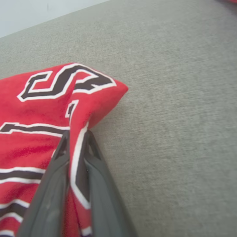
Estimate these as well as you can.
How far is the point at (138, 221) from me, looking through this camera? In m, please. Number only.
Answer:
0.09
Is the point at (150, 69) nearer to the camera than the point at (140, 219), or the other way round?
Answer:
point at (140, 219)
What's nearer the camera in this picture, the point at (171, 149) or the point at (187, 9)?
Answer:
point at (171, 149)
